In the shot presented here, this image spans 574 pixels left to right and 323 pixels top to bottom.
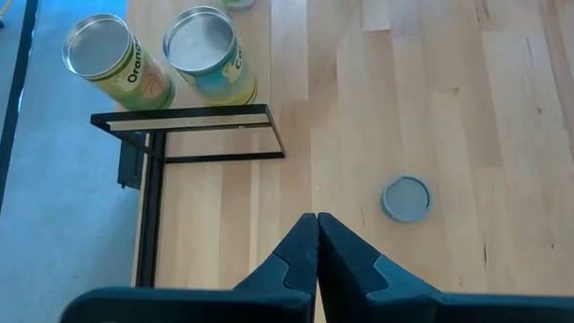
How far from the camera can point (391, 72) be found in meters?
0.528

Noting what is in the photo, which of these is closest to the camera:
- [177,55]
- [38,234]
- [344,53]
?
[177,55]

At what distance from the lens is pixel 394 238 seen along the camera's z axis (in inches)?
18.09

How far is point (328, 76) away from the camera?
538mm

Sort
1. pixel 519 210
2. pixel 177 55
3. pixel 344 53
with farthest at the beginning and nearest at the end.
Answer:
pixel 344 53
pixel 519 210
pixel 177 55

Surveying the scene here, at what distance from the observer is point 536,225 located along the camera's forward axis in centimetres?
44.3

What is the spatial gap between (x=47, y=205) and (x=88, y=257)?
13.19 inches

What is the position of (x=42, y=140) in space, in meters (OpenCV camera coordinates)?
(-1.194, -0.104, 1.539)

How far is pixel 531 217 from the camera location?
446mm

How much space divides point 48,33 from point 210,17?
6.340ft

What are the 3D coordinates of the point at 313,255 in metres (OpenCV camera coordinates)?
(0.006, 0.021, 0.073)

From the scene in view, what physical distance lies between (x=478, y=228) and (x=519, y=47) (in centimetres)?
30.2

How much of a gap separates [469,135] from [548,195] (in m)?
0.134

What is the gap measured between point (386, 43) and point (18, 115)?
184.9 cm

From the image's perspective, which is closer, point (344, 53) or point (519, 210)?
point (519, 210)

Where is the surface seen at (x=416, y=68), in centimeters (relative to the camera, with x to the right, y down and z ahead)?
(21.1, -15.0, 52.5)

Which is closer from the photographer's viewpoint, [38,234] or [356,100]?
[356,100]

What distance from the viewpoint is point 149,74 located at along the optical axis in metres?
0.339

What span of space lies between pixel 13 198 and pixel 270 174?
160.1 cm

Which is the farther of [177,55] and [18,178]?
[18,178]

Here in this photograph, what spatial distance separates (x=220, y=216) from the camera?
496 mm

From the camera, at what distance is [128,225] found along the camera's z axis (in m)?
1.378

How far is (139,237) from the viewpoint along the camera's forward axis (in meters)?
0.482
